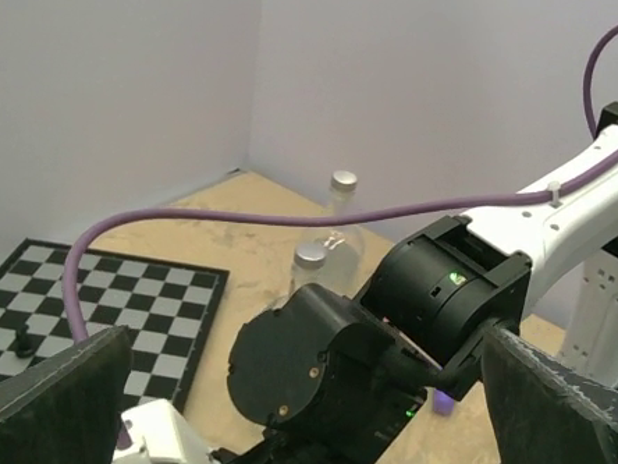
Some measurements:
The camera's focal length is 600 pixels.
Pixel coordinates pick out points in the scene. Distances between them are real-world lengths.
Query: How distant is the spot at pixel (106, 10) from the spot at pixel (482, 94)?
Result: Approximately 576 mm
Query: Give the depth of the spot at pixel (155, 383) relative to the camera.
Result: Approximately 721 mm
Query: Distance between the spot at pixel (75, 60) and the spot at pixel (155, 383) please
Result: Approximately 482 mm
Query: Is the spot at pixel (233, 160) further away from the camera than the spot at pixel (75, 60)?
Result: Yes
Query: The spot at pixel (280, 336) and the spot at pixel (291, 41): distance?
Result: Approximately 925 mm
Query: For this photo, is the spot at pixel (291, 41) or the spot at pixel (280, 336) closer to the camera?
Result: The spot at pixel (280, 336)
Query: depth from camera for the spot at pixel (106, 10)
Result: Approximately 885 mm
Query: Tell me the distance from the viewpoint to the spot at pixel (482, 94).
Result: Approximately 920 mm
